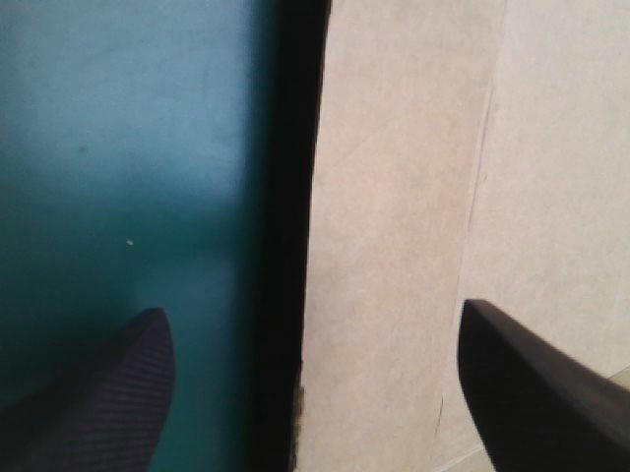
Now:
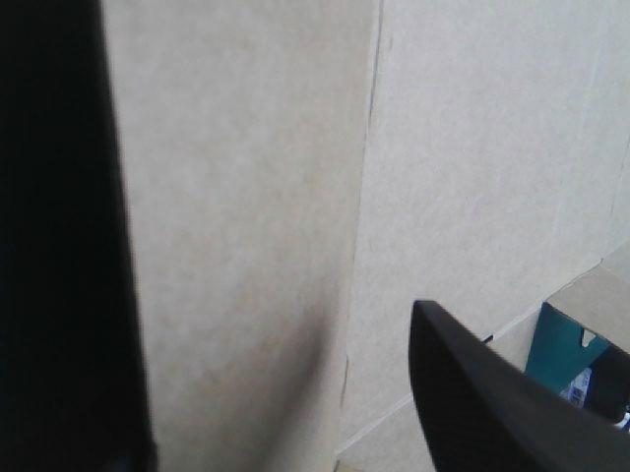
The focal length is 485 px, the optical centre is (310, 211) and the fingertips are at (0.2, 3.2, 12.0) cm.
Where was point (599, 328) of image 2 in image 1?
out of view
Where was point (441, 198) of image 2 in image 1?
[517, 282]
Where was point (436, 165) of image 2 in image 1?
[514, 258]
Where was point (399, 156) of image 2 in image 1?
[487, 251]
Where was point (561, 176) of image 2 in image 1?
[619, 270]
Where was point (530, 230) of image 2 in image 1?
[592, 314]
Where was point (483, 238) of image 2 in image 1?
[551, 317]
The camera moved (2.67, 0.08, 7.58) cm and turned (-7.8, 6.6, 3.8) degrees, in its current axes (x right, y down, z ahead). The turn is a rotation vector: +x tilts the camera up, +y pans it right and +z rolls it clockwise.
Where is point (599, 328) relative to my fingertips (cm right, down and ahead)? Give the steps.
Match in image 1: out of view, so can't triangulate
Depth ~ 29.9 cm
Right of the camera ~ 17.6 cm
Down from the camera ~ 7.1 cm
Offset = (right, down, depth) - fingertips = (17.6, 7.1, 29.9) - (0.2, 3.2, 12.0) = (17.4, 3.9, 17.9) cm
Between the fingers? no
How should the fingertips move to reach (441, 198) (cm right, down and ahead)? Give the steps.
Match in image 1: (517, 282)
Lens distortion: small, but the point shifts too little to triangulate reliably
Depth ~ 19.2 cm
Right of the camera = (x - centre x) * depth / focal length = (441 - 310) * 19.2 / 485 = 5.2 cm
Down from the camera = (y - centre y) * depth / focal length = (198 - 211) * 19.2 / 485 = -0.5 cm
Offset = (right, down, depth) - fingertips = (5.2, -0.5, 19.2) - (0.2, 3.2, 12.0) = (5.0, -3.7, 7.2) cm
Between the fingers? no
